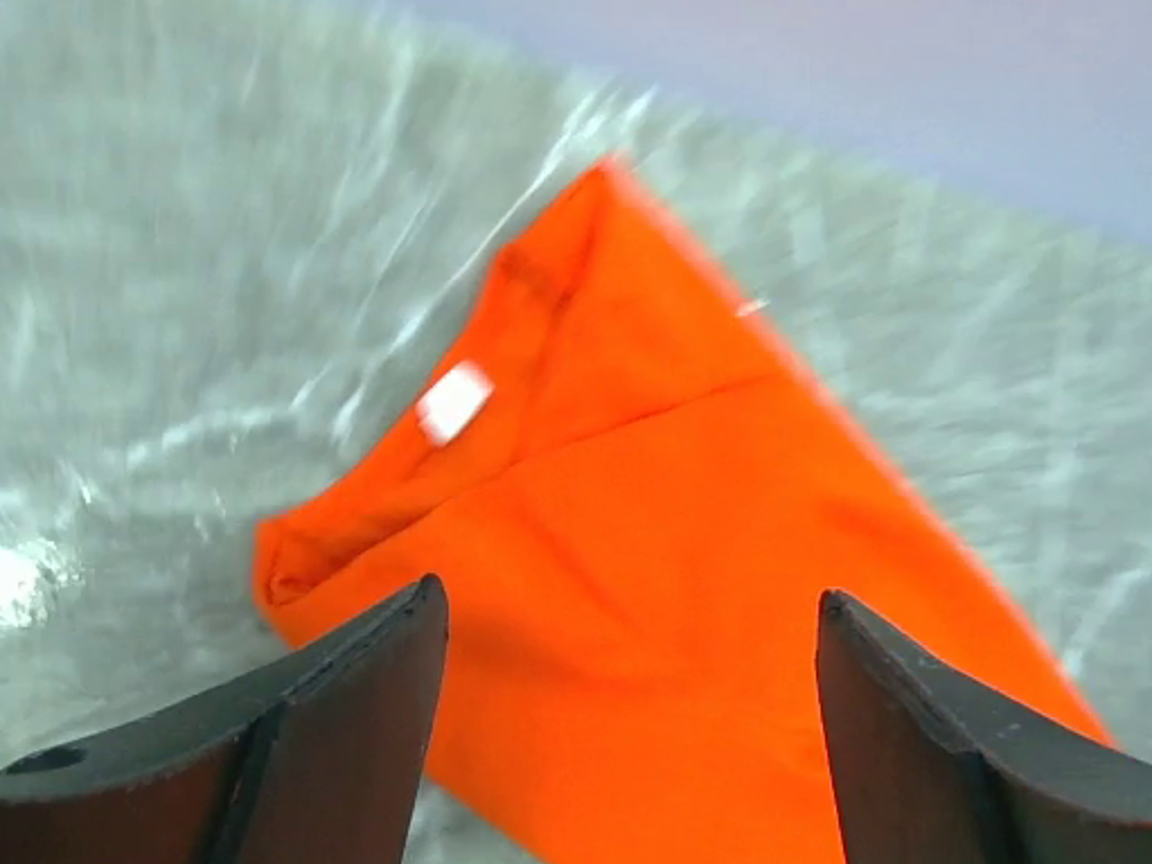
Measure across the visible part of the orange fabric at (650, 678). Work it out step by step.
Actual size ~ 23.3 cm
Edges: (507, 831), (869, 447)
Size in pixels = sqrt((869 - 507)**2 + (831 - 447)**2) = 528 px
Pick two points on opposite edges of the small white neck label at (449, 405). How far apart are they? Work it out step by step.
Actual size ~ 3.2 cm
Edges: (424, 431), (483, 372)
Size in pixels = sqrt((483 - 424)**2 + (431 - 372)**2) = 83 px
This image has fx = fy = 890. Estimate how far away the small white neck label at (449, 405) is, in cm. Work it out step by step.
Distance = focal length * actual size / size in pixels = 890 * 3.2 / 83 = 34.3 cm
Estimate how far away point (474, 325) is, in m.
0.331
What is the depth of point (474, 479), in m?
0.324
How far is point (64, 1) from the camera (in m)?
0.273
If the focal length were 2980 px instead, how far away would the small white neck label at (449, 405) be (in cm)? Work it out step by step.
Distance = focal length * actual size / size in pixels = 2980 * 3.2 / 83 = 114.9 cm
